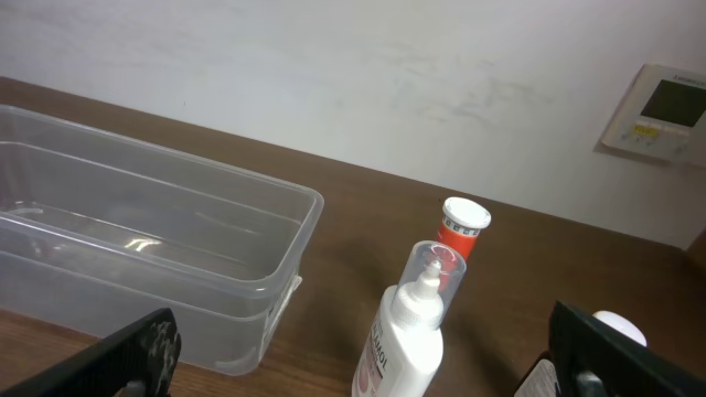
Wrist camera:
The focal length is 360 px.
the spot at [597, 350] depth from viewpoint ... 8 cm.
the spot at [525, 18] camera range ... 49 cm.
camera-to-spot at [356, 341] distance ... 31 cm.
